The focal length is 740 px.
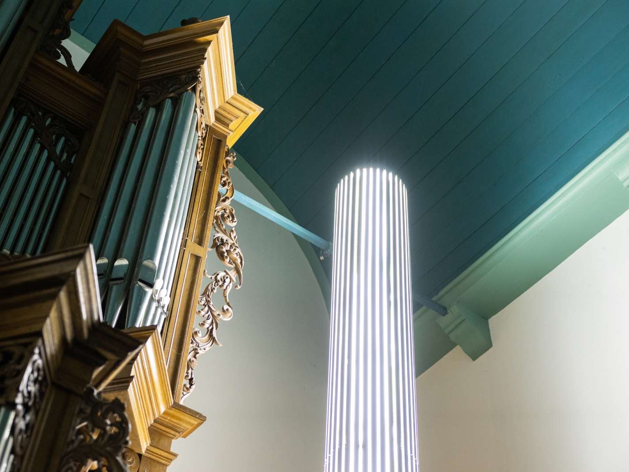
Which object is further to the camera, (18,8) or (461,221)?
(461,221)

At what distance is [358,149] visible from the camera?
5.54m

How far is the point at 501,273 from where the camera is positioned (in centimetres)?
528

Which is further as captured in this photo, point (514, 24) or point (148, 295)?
point (514, 24)

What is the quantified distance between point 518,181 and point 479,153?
339mm

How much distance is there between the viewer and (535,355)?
4.98 m

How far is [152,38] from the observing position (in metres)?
4.19

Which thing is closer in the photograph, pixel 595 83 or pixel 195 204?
pixel 195 204

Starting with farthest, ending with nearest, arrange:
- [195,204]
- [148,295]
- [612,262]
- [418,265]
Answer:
[418,265]
[612,262]
[195,204]
[148,295]

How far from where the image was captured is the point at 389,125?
5368 millimetres

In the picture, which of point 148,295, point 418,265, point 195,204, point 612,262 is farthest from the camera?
point 418,265

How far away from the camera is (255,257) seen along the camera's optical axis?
566 cm

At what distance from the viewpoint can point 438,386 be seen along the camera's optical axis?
218 inches

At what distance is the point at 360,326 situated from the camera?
3.58 metres

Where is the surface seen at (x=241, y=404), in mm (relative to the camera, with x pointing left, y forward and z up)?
(481, 4855, -1100)

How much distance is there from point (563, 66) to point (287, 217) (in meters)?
2.43

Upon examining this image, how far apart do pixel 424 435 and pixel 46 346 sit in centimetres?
421

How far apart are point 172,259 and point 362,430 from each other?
1.14 metres

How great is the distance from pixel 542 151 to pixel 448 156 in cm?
64

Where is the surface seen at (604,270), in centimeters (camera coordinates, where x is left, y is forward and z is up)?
(-191, 483, -23)

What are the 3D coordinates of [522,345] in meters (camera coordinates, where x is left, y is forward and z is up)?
(-1.45, 5.12, -0.76)

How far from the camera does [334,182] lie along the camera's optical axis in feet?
18.8

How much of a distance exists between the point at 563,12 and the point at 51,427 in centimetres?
419
